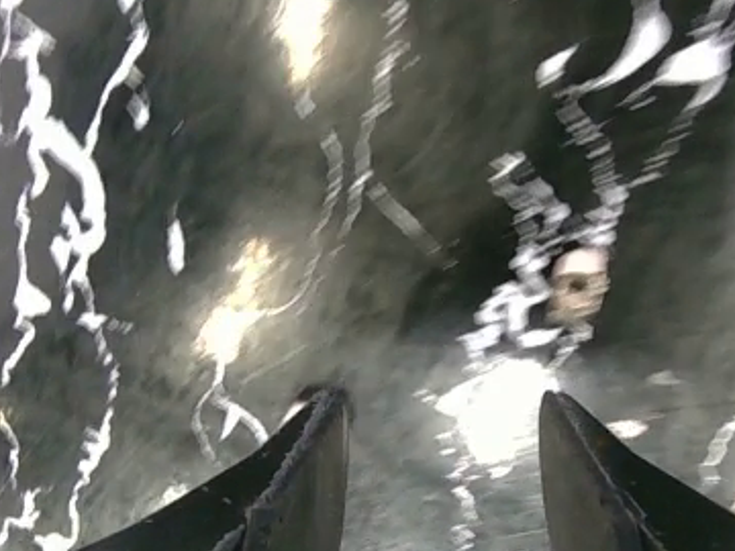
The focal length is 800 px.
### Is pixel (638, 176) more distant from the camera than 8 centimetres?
yep

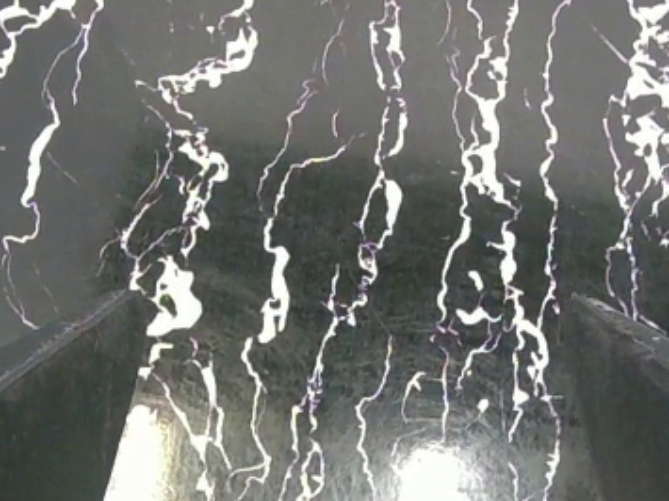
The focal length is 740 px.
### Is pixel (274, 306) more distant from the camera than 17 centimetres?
yep

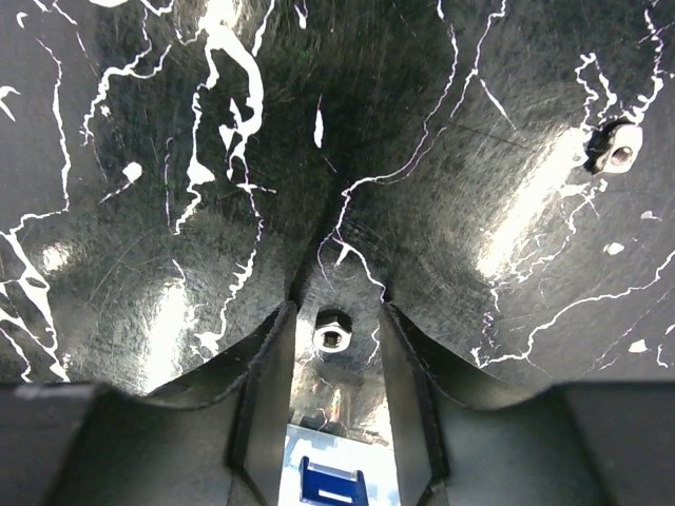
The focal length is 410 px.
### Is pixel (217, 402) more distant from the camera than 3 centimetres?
yep

